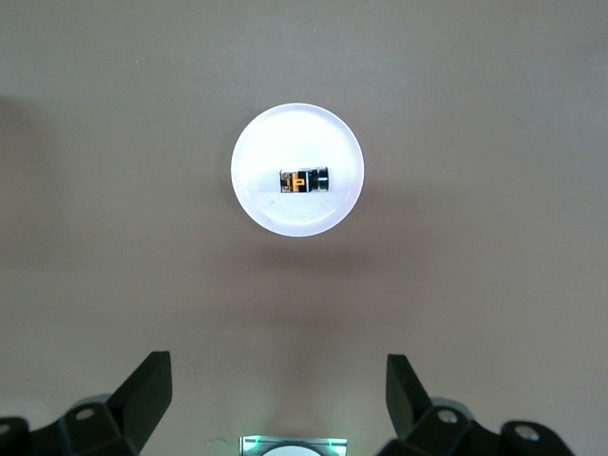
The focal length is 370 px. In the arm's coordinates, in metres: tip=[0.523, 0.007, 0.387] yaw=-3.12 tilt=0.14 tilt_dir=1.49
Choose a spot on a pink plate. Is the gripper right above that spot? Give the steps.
Pink plate: at (296, 170)
Going straight down, the gripper lands at: (299, 203)
Offset right in the picture ≈ -0.003 m
Offset up in the picture ≈ 0.050 m
Picture right, in the arm's axes = (cos(yaw), sin(yaw)) = (cos(-3.12), sin(-3.12)) = (-1.000, -0.022)
Picture up, in the arm's axes = (-sin(yaw), cos(yaw)) = (0.022, -1.000)
Move = offset right · picture right + offset up · picture up = -0.003 · (-1.000, -0.022) + 0.050 · (0.022, -1.000) = (0.004, -0.050) m
Goal = tip + move = (0.523, 0.007) + (0.004, -0.050) = (0.527, -0.043) m
Distance to move = √(0.004² + (-0.050)²) = 0.050 m
Lined up (within 0.02 m)? 0.050 ≥ 0.02, so no
